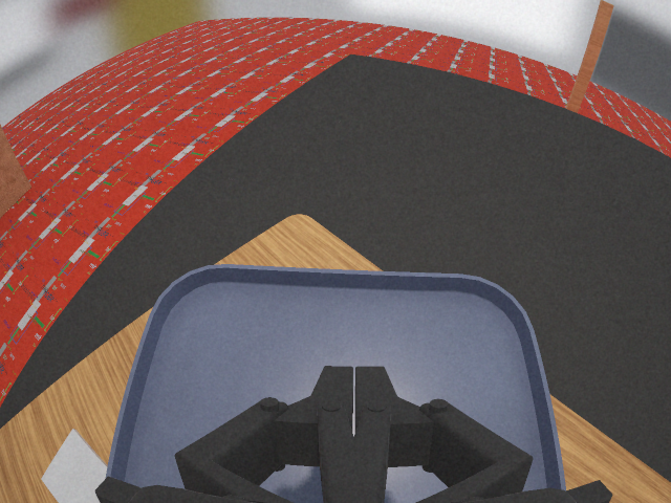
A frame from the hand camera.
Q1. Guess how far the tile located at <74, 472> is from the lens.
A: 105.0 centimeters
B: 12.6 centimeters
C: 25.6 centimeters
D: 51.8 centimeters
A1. B

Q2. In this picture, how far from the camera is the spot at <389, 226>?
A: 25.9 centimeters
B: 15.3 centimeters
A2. A

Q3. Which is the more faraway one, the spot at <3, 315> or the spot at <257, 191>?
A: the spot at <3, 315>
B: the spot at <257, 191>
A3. A

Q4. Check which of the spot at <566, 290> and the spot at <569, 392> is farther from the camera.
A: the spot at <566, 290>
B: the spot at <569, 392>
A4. A

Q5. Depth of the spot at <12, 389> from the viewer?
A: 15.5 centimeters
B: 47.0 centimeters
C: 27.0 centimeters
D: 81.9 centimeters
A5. A

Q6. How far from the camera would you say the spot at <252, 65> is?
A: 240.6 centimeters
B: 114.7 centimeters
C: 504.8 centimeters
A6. A

